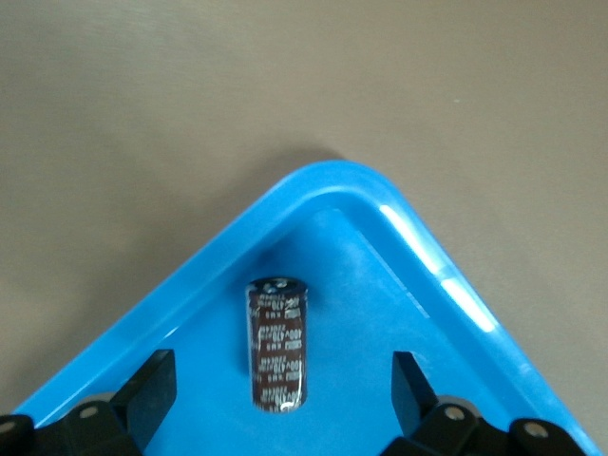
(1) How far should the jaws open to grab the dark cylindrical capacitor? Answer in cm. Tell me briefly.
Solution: 2.7cm
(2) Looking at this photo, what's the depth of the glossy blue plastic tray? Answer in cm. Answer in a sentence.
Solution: I'd say 17.0cm.
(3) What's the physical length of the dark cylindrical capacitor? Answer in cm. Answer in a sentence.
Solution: It's about 6.5cm long.
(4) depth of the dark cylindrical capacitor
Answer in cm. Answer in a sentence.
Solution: The camera is 16.9cm from the dark cylindrical capacitor.
